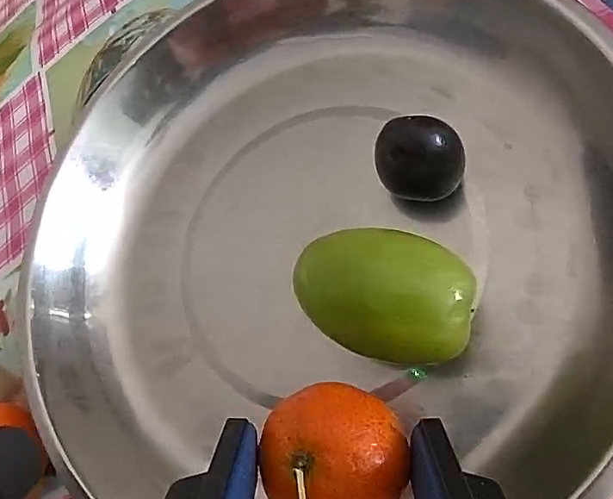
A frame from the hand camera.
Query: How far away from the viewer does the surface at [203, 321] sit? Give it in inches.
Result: Around 7.4 inches.
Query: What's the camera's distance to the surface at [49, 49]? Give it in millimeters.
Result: Close to 293 millimeters.
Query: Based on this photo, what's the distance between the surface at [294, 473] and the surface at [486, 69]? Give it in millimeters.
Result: Just about 147 millimeters.
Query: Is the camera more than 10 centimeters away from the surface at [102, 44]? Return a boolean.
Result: True
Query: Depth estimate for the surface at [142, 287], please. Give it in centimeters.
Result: Maybe 20.2 centimeters.
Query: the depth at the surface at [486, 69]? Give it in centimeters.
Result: 17.3 centimeters or so.
